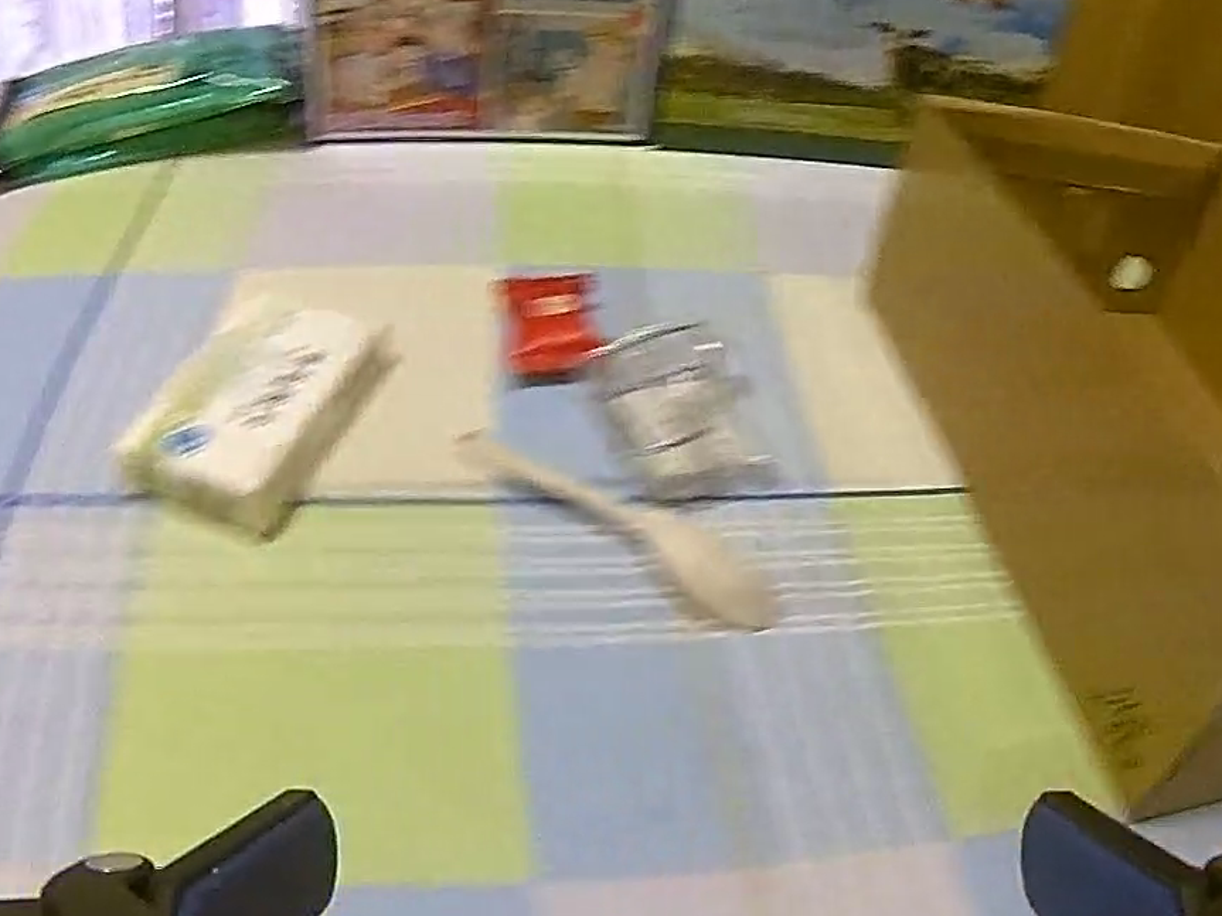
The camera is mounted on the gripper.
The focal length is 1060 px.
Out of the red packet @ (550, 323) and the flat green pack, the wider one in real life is the flat green pack.
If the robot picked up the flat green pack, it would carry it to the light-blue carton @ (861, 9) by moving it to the right in the frame.
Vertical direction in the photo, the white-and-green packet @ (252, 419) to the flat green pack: up.
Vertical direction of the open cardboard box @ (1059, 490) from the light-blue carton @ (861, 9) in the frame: down
